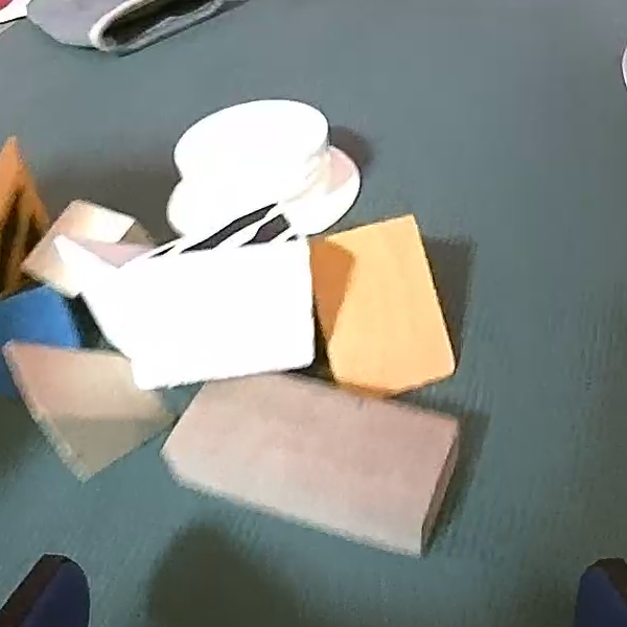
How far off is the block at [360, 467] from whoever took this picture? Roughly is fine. About 5 in.
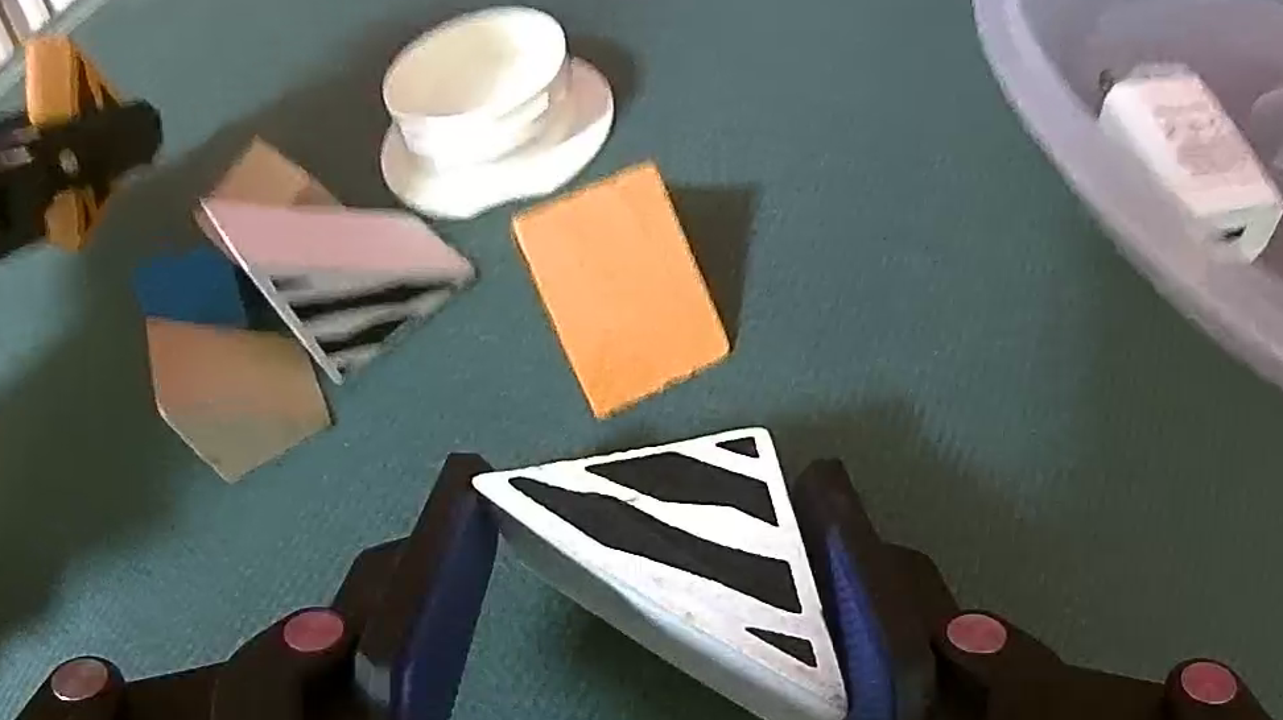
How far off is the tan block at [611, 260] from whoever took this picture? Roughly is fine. About 6 in.
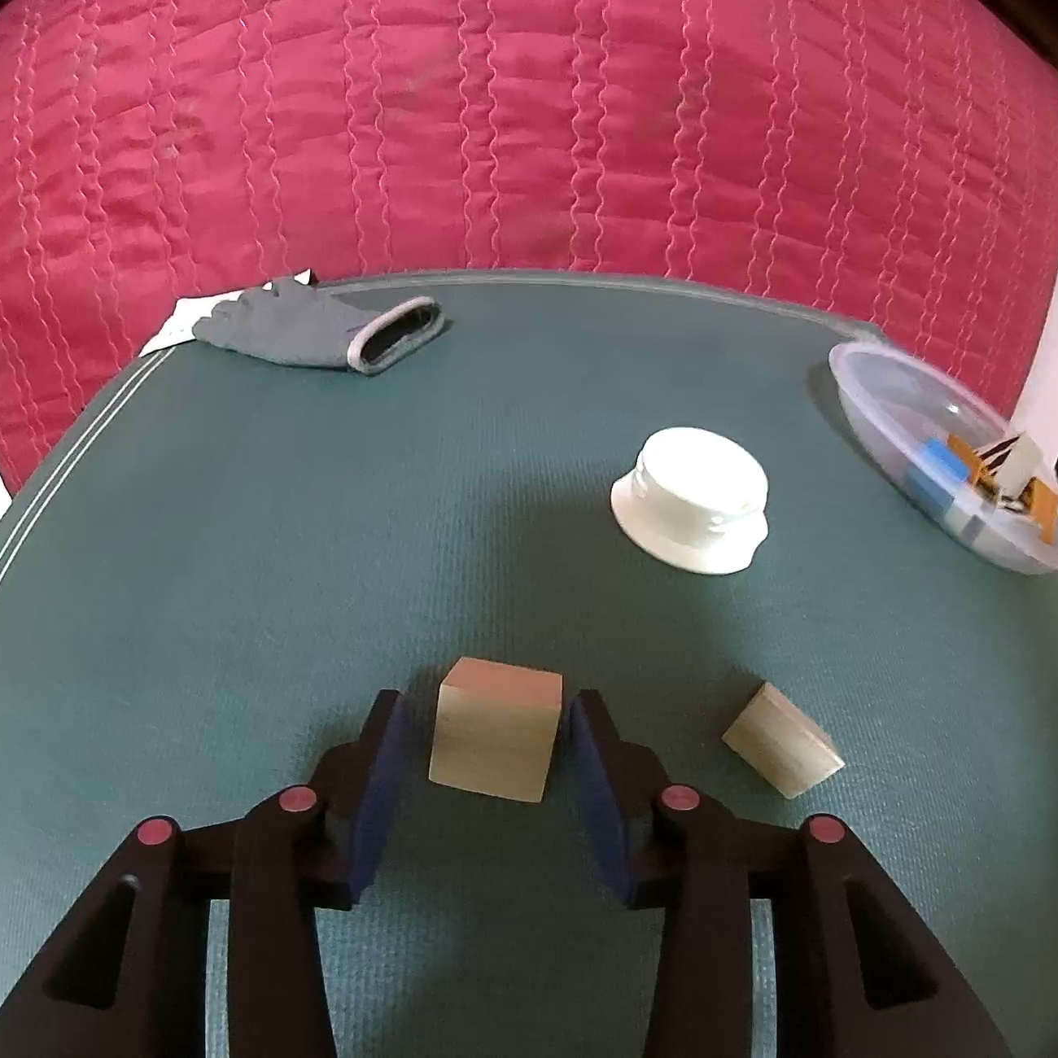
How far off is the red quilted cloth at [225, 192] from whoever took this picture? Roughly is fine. About 12 in.
